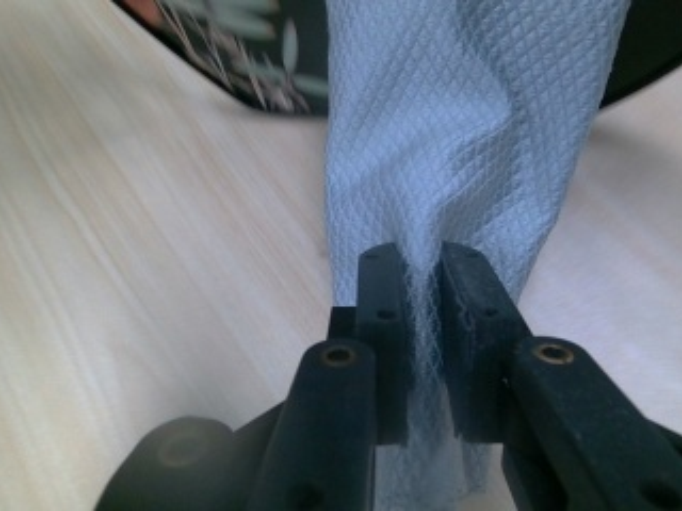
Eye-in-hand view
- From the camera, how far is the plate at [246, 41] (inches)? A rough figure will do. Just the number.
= 6
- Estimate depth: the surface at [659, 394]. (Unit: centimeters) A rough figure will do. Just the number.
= 12
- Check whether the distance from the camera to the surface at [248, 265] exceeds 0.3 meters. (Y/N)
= N
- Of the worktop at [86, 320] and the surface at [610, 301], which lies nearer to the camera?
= surface at [610, 301]
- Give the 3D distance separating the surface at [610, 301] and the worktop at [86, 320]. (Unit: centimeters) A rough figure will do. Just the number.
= 18
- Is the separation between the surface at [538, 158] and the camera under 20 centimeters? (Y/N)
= Y
